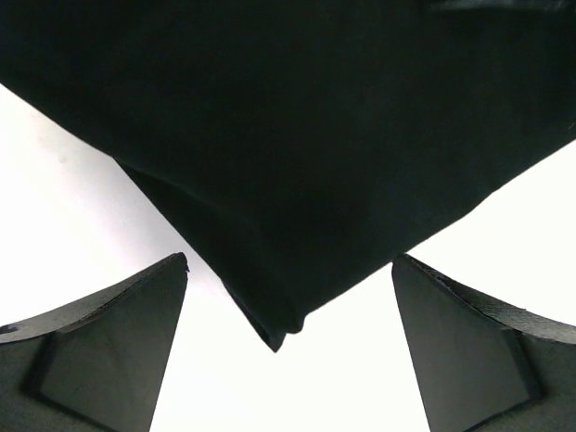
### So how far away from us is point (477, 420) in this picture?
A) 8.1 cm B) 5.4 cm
A)

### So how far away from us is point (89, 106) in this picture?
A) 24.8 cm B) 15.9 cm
B)

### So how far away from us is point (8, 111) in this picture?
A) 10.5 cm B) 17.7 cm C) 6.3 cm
B)

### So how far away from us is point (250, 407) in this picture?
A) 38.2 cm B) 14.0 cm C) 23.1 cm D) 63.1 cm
C)

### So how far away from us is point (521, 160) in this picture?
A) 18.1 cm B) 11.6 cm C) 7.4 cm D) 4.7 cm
A)

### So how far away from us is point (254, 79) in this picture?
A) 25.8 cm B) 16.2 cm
B)

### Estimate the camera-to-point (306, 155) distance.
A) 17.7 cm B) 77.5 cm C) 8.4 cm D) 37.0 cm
A)

